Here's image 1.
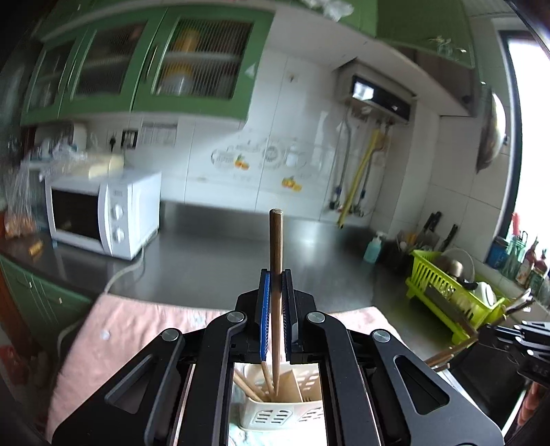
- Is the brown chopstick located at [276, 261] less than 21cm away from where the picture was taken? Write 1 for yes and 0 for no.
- 1
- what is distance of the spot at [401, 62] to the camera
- 50.5cm
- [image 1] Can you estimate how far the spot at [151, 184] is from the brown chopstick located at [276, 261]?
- 74.0cm
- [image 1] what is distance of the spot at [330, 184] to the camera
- 101.2cm
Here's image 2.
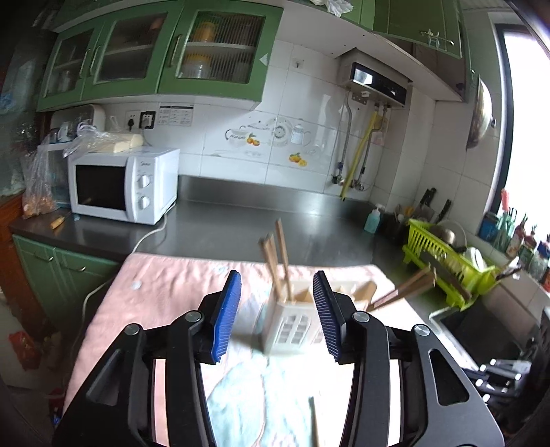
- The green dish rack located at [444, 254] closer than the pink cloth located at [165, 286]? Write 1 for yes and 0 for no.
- 0
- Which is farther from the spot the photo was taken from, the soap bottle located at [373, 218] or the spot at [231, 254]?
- the soap bottle located at [373, 218]
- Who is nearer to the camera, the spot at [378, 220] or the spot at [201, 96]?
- the spot at [201, 96]
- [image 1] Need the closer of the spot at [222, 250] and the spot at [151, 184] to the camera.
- the spot at [151, 184]
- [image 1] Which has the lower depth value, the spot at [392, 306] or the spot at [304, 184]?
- the spot at [392, 306]
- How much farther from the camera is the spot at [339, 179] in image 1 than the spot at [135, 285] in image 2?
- 61.5cm
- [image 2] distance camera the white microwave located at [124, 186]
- 57.8cm
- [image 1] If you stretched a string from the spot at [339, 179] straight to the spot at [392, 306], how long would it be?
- 63.9cm
